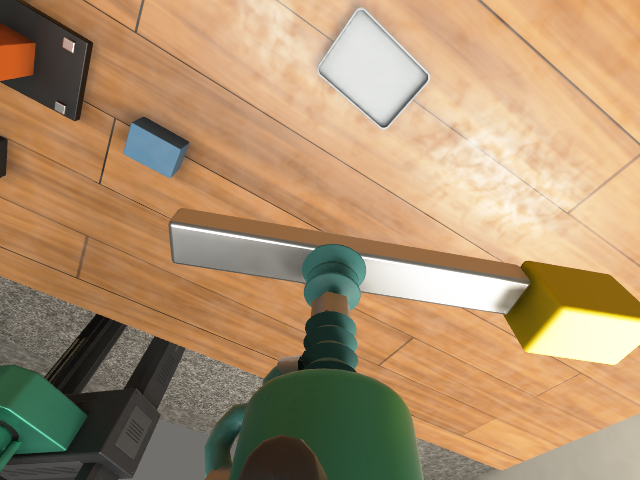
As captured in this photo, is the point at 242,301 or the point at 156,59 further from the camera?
the point at 242,301

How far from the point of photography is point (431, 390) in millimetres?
925

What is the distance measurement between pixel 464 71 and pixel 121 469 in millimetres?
1160

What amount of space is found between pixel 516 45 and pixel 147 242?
28.64 inches

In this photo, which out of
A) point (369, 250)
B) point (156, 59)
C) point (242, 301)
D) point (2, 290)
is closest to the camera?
point (369, 250)

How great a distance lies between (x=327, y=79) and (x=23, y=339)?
2925 millimetres

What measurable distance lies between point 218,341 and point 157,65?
64.0 cm

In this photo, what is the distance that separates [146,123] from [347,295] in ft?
1.773

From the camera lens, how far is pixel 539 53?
0.456 m

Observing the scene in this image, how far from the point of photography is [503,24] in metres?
0.439

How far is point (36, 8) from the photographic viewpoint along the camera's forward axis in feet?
1.495

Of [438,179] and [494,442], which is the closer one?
[438,179]

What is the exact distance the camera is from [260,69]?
48.5 cm

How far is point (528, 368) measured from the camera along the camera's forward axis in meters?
0.848

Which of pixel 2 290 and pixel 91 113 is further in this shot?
pixel 2 290

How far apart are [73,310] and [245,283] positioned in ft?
6.546

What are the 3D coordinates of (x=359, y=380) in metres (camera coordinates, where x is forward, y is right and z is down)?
(0.067, 0.008, 0.029)

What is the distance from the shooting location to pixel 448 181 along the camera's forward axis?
56.9cm

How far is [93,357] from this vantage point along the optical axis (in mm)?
1214

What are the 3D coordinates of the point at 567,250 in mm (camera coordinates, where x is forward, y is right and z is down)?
(637, 486, 21)

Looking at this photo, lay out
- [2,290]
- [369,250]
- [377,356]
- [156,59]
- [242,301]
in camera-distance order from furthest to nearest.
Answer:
[2,290]
[377,356]
[242,301]
[156,59]
[369,250]

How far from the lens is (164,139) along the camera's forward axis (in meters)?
0.515

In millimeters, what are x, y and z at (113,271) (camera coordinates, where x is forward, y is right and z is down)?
(729, -464, 71)
